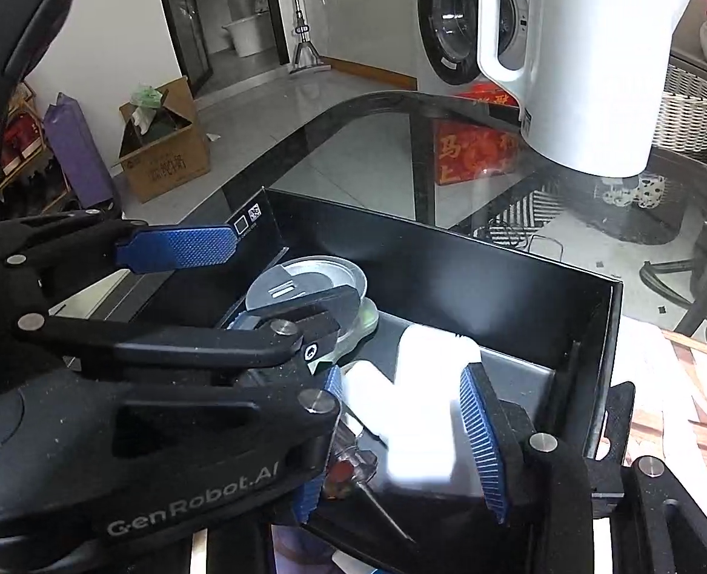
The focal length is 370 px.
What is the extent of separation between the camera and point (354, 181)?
0.321 meters

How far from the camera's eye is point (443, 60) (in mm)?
1078

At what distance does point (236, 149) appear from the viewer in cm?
144.1

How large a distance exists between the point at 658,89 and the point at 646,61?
0.038 metres

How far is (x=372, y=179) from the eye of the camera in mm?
318

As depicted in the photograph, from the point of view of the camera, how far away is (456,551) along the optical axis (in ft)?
0.352

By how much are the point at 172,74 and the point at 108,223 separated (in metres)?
1.625

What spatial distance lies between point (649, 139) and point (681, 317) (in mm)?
195

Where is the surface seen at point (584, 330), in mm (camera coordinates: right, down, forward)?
(96, 19, 134)

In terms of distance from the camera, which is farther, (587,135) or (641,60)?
(587,135)

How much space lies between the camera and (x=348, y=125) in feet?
1.356

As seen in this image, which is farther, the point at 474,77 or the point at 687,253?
the point at 474,77

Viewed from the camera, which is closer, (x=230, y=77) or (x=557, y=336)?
(x=557, y=336)

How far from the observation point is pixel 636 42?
18.1cm

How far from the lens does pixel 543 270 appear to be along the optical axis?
0.424ft

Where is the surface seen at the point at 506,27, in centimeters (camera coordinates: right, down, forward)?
(43.8, -79.8, 85.9)

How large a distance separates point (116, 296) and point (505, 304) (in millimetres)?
294

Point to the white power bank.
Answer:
(425,401)
